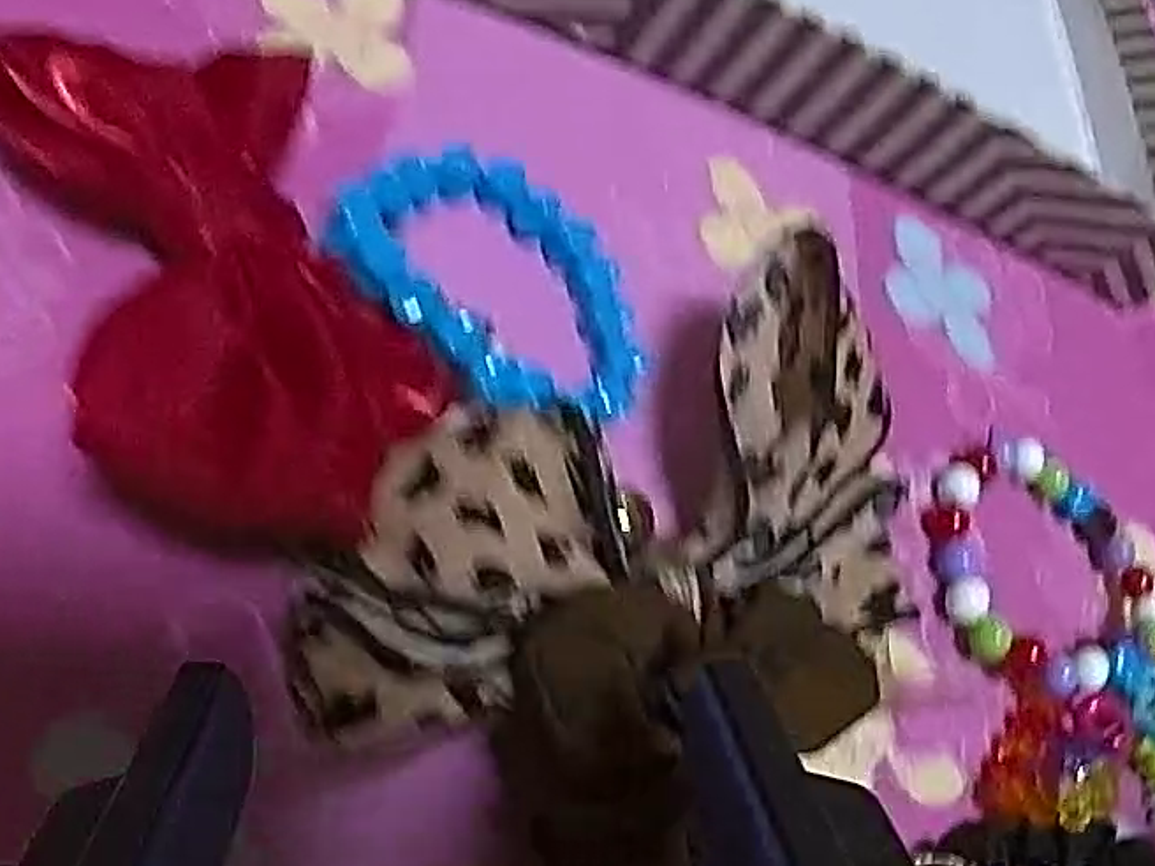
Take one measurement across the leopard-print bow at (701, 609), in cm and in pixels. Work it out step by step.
Actual size ~ 7.3 cm
Endpoints: (501, 412), (829, 735)
Size in pixels = sqrt((829 - 501)**2 + (735 - 412)**2) = 460 px
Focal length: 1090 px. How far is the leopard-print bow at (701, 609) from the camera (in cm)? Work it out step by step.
Depth = focal length * actual size / size in pixels = 1090 * 7.3 / 460 = 17.3 cm
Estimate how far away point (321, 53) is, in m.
0.22
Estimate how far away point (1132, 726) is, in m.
0.20
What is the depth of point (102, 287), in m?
0.18
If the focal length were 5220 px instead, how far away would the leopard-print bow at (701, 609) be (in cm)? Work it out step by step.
Depth = focal length * actual size / size in pixels = 5220 * 7.3 / 460 = 82.8 cm
